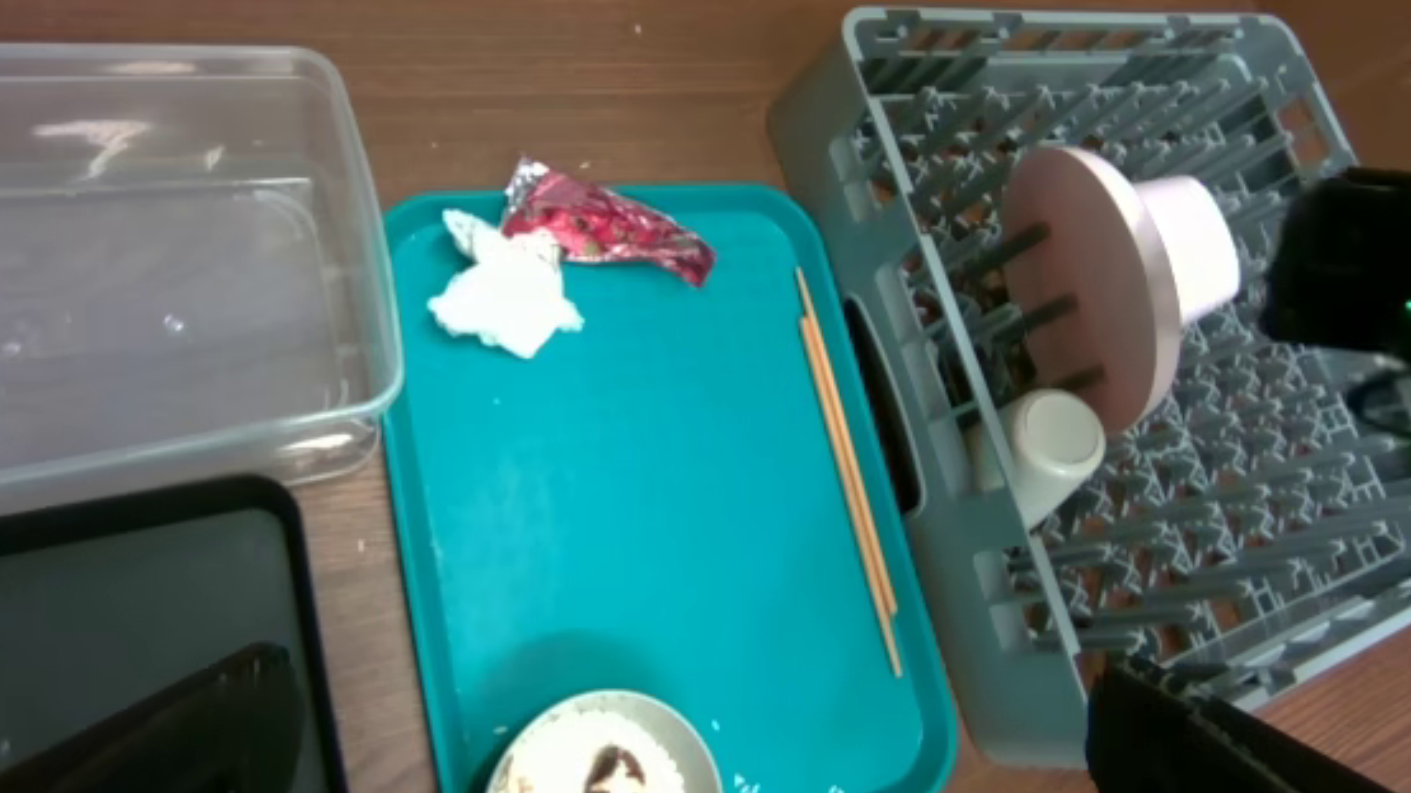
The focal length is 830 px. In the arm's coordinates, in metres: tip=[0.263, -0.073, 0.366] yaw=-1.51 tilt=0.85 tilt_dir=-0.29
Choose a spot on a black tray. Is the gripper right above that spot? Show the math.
Black tray: at (90, 649)
Going straight down, the gripper lands at: (430, 678)
Gap right in the image ≈ -0.152 m
Gap up in the image ≈ 0.010 m
Image right, in the arm's axes = (cos(yaw), sin(yaw)) = (cos(-1.51), sin(-1.51)) = (0.061, -0.998)
Image up, in the arm's axes = (-sin(yaw), cos(yaw)) = (0.998, 0.061)
Move = gap right × image right + gap up × image up = -0.152 × (0.061, -0.998) + 0.010 × (0.998, 0.061) = (0.001, 0.152) m
Goal = tip + move = (0.263, -0.073) + (0.001, 0.152) = (0.264, 0.079) m
Distance to move = √(0.001² + 0.152²) = 0.152 m
Lined up (within 0.02 m)? 0.152 ≥ 0.02, so no
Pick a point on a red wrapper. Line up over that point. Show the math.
Red wrapper: at (608, 224)
Going straight down, the gripper lands at: (430, 678)
Gap right in the image ≈ 0.075 m
Gap up in the image ≈ 0.267 m
Image right, in the arm's axes = (cos(yaw), sin(yaw)) = (cos(-1.51), sin(-1.51)) = (0.061, -0.998)
Image up, in the arm's axes = (-sin(yaw), cos(yaw)) = (0.998, 0.061)
Move = gap right × image right + gap up × image up = 0.075 × (0.061, -0.998) + 0.267 × (0.998, 0.061) = (0.271, -0.059) m
Goal = tip + move = (0.263, -0.073) + (0.271, -0.059) = (0.534, -0.132) m
Distance to move = √(0.271² + (-0.059)²) = 0.277 m
Already lined up (within 0.02 m)? 0.277 ≥ 0.02, so no
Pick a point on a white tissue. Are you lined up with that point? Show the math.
White tissue: at (507, 306)
Going straight down, the gripper lands at: (430, 678)
Gap right in the image ≈ 0.018 m
Gap up in the image ≈ 0.201 m
Image right, in the arm's axes = (cos(yaw), sin(yaw)) = (cos(-1.51), sin(-1.51)) = (0.061, -0.998)
Image up, in the arm's axes = (-sin(yaw), cos(yaw)) = (0.998, 0.061)
Move = gap right × image right + gap up × image up = 0.018 × (0.061, -0.998) + 0.201 × (0.998, 0.061) = (0.202, -0.006) m
Goal = tip + move = (0.263, -0.073) + (0.202, -0.006) = (0.465, -0.079) m
Distance to move = √(0.202² + (-0.006)²) = 0.202 m
Lined up (within 0.02 m)? 0.202 ≥ 0.02, so no
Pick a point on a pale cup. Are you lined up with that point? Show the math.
Pale cup: at (1053, 446)
Going straight down, the gripper lands at: (430, 678)
Gap right in the image ≈ 0.323 m
Gap up in the image ≈ 0.131 m
Image right, in the arm's axes = (cos(yaw), sin(yaw)) = (cos(-1.51), sin(-1.51)) = (0.061, -0.998)
Image up, in the arm's axes = (-sin(yaw), cos(yaw)) = (0.998, 0.061)
Move = gap right × image right + gap up × image up = 0.323 × (0.061, -0.998) + 0.131 × (0.998, 0.061) = (0.150, -0.314) m
Goal = tip + move = (0.263, -0.073) + (0.150, -0.314) = (0.413, -0.387) m
Distance to move = √(0.150² + (-0.314)²) = 0.348 m
Lined up (within 0.02 m)? 0.348 ≥ 0.02, so no
